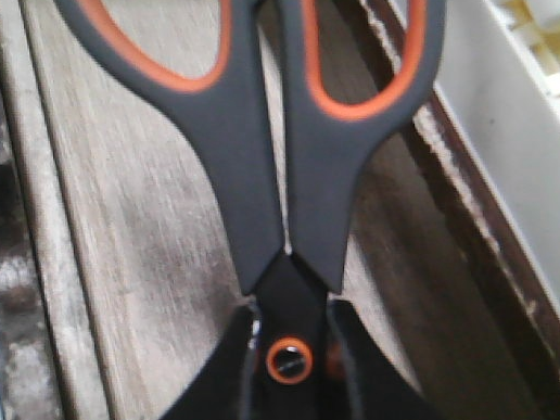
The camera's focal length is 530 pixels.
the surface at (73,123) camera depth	0.201 metres
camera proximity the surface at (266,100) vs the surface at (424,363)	the surface at (266,100)
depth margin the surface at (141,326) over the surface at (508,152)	0.040 metres
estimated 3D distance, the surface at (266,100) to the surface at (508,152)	0.071 metres
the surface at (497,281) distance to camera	0.142 metres
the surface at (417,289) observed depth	0.225 metres
